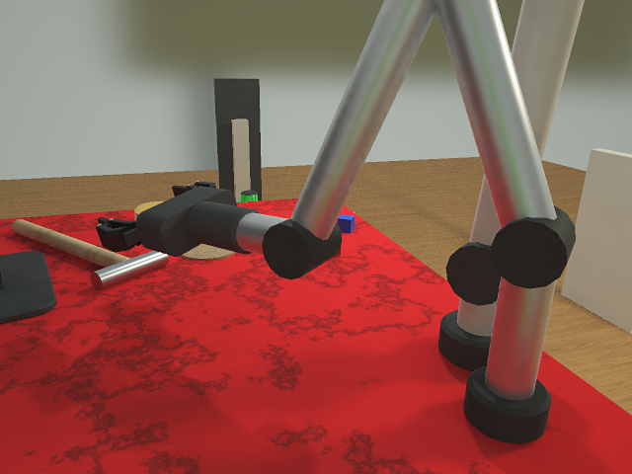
The surface at (570, 391): less than 20 centimeters from camera?
Answer:
no
The hammer at (95, 255) vs the surface at (243, 408): how much deeper into the scene is the first?
Answer:
roughly 28.2 centimeters
From the surface at (570, 391), how far is the hammer at (95, 255)?
Answer:
roughly 63.4 centimeters
What's the depth to the surface at (18, 232)?
Answer:
roughly 84.1 centimeters
How far does the surface at (528, 66) lie from the point of view of this shot?
Answer:
roughly 40.2 centimeters
For this image, is the camera closer to the surface at (501, 347) or not, when compared with the surface at (59, 334)?
Answer:
yes
